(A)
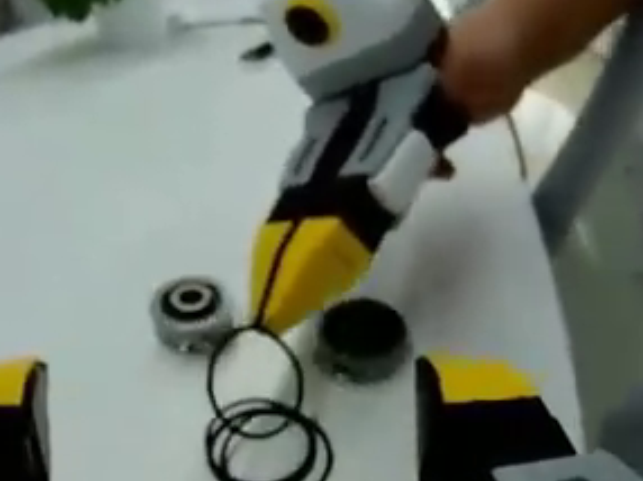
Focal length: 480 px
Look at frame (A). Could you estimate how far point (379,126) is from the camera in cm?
20.5 cm
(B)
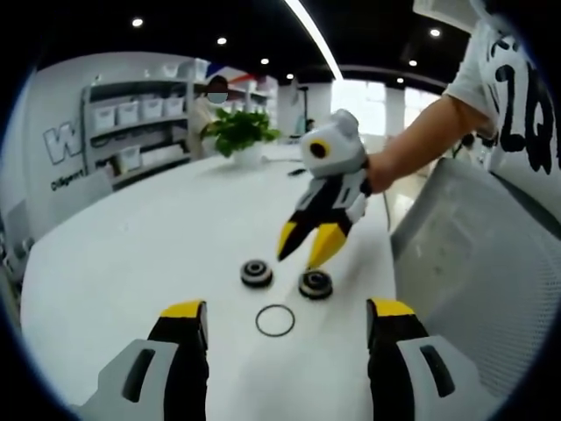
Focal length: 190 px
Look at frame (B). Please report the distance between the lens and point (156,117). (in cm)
158.6 cm
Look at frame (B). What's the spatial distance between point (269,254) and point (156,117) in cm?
231.6 cm
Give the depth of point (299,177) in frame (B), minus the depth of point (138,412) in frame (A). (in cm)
50.2 cm
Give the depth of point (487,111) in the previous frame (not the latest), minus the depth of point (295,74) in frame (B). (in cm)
-394.5 cm
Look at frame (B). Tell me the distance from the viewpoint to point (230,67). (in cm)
285.9 cm
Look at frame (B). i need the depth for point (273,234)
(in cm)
34.8 cm
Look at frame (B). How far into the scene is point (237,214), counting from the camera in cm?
42.8 cm
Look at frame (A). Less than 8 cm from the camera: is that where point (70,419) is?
Nope
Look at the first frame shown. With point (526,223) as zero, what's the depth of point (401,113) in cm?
-12.0 cm
